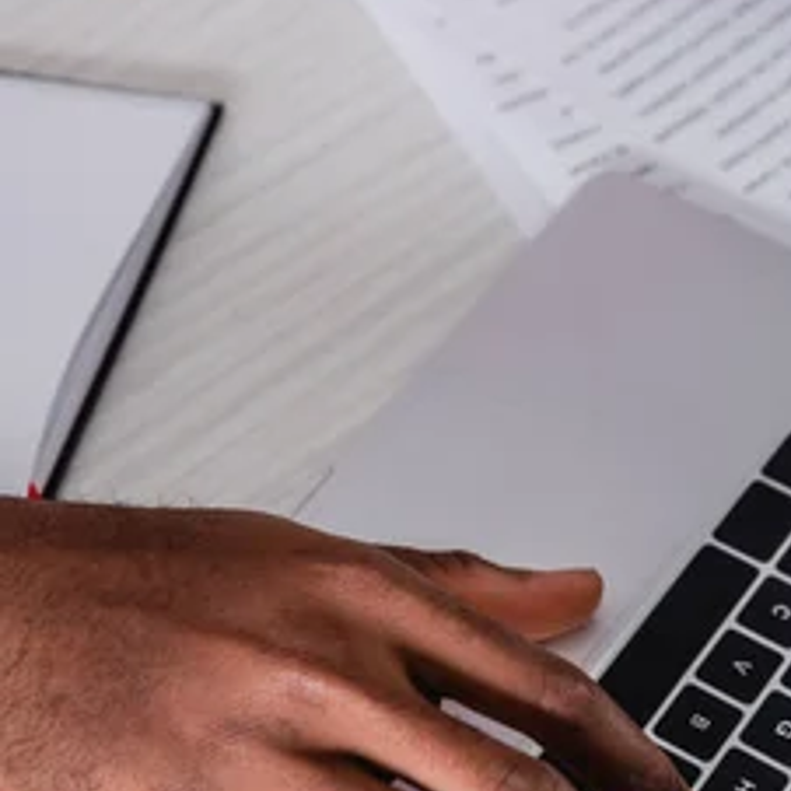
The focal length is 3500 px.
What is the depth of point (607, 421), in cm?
102.1
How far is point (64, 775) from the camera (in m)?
0.93
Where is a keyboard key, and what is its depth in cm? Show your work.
Pixel: (677, 631)
Endpoints: (621, 705), (736, 558)
Size in pixels = sqrt((736 - 621)^2 + (705 - 558)^2) = 187 px
True size: about 5.2 cm
Depth = focal length * true size / size in pixels = 3500 * 5.2 / 187 = 97.3 cm
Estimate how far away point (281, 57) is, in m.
1.14
